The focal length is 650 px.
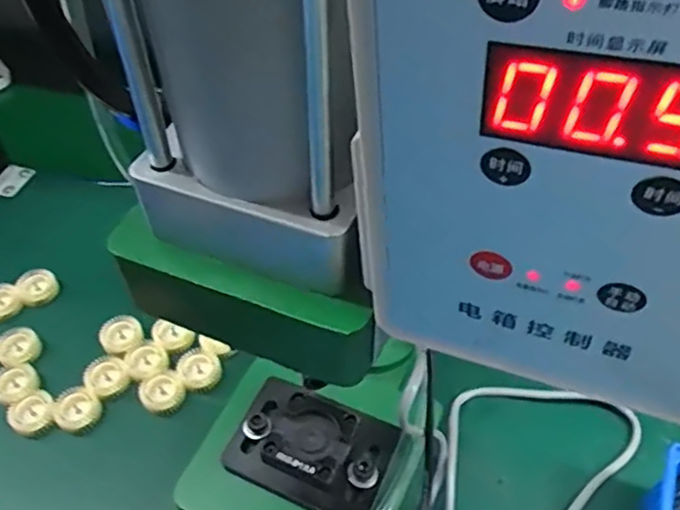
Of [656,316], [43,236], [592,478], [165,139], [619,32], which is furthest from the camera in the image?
[43,236]

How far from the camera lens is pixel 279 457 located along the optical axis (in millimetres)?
371

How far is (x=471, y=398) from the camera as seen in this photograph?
0.467 m

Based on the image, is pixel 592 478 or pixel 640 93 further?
pixel 592 478

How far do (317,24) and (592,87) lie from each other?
60 mm

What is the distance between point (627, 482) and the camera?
42.7 cm

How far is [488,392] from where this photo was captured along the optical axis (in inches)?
18.66

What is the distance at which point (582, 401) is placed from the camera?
1.529ft

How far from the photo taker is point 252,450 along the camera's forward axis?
39.1 centimetres

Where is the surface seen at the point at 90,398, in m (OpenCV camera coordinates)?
(-0.177, 0.102, 0.454)

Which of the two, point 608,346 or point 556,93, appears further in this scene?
point 608,346

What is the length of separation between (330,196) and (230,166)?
0.103ft

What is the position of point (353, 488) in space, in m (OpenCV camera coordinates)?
(0.008, 0.137, 0.384)

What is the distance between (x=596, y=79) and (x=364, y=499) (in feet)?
1.031

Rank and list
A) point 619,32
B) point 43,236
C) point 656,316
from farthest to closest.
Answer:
point 43,236 → point 656,316 → point 619,32

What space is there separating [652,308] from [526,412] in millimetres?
338

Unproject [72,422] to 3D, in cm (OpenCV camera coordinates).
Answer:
(-18.7, 11.7, 44.5)

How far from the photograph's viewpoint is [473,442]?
0.446 meters

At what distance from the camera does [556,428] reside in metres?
0.456

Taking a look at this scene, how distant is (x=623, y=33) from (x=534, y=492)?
37.7 cm

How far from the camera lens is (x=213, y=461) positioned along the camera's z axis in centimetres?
38.7

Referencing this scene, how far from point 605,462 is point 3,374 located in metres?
0.421

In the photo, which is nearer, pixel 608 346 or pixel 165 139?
pixel 608 346
